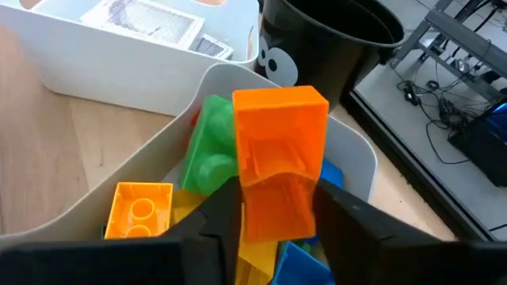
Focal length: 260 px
Ignoring sideways offset, the black cup is ahead of the fingertips along the gripper's axis by 126 mm.
The range from the camera to the blue block near (299,262) is 126 mm.
Aligning the claw with the blue block near (299,262) in the gripper's frame takes 12 mm right and 44 mm down.
To bring the tool in line with the black cup, nudge it right.
